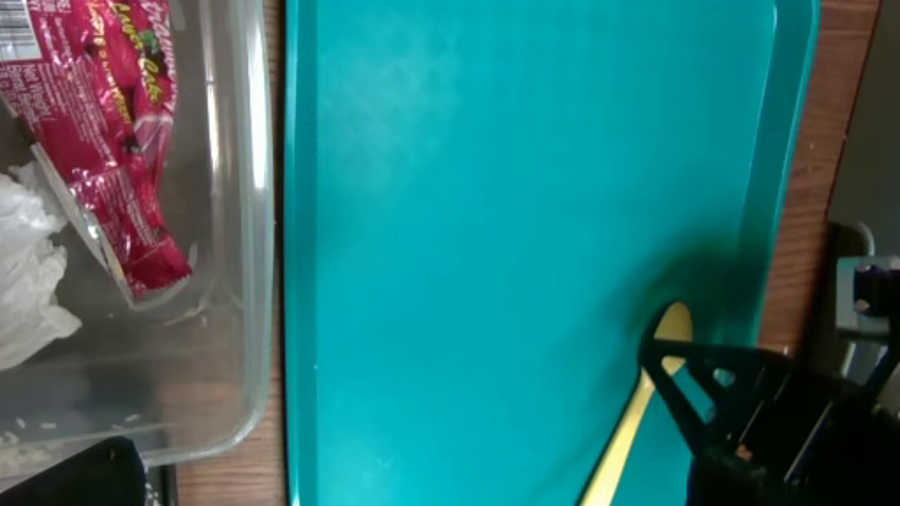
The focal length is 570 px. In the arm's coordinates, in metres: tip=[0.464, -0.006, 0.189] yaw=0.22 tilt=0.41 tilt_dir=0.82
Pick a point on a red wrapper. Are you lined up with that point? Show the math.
Red wrapper: pixel (66, 9)
Where the gripper would land: (279, 250)
Error right in the image ~ -0.074 m
Error up in the image ~ 0.098 m
Image right, in the arm's axes = (cos(yaw), sin(yaw)) = (cos(0.22), sin(0.22)) = (0.976, 0.218)
Image up, in the arm's axes = (-sin(yaw), cos(yaw)) = (-0.218, 0.976)
Move = error right * image right + error up * image up = -0.074 * (0.976, 0.218) + 0.098 * (-0.218, 0.976) = (-0.094, 0.080) m
Target = tip + move = (0.464, -0.006) + (-0.094, 0.080) = (0.370, 0.074) m
Distance to move = sqrt((-0.094)**2 + 0.080**2) = 0.123 m
Lined up (within 0.02 m)? 0.123 >= 0.02, so no
